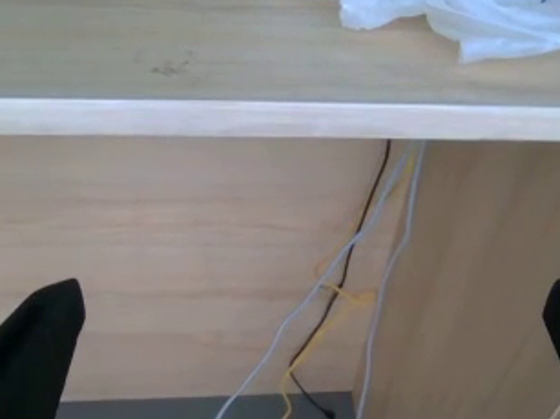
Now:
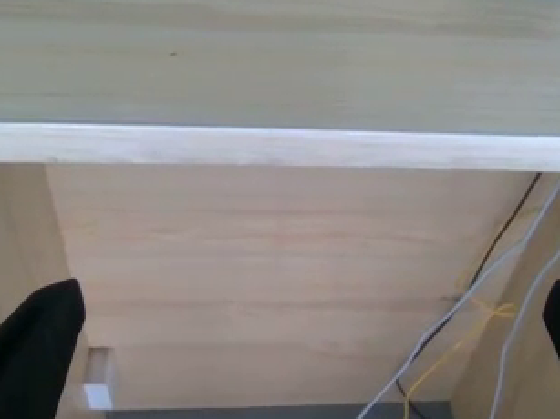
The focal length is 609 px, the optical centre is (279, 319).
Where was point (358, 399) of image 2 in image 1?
[257, 391]
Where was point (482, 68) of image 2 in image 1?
[11, 34]
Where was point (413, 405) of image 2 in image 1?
[313, 396]
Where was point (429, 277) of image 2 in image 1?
[300, 266]
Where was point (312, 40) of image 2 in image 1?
out of view
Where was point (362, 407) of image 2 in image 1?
[261, 398]
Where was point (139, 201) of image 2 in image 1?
out of view
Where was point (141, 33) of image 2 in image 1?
out of view
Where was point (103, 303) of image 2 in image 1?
out of view
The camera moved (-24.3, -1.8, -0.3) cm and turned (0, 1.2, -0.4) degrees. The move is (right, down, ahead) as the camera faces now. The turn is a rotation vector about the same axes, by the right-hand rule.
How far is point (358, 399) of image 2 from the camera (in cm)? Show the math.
Match in image 1: (257, 391)
Lens distortion: small
Without the rotation = (257, 391) rotated by (0, -1.2, 0.4) degrees = (244, 391)
Shift in x = 244 - 358 = -114 px
Pixels from centre = 244 - 279 = -35 px
Depth = (focal length * move right - pixels from centre * move ahead) / shift = (609 * (-24.3) - (-35) * (-0.3)) / (-114) = (-14798.7 - 10.5) / (-114) = -14809.2 / (-114) = 129.9 cm
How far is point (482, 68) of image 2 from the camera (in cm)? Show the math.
Match in image 1: (11, 34)
Lens distortion: small
Without the rotation = (11, 34) rotated by (0, -1.2, 0.4) degrees = (-2, 29)
Shift in x = -2 - 482 = -484 px
Pixels from centre = -2 - 279 = -281 px
Depth = (focal length * move right - pixels from centre * move ahead) / shift = (609 * (-24.3) - (-281) * (-0.3)) / (-484) = (-14798.7 - 84.3) / (-484) = -14883 / (-484) = 30.8 cm
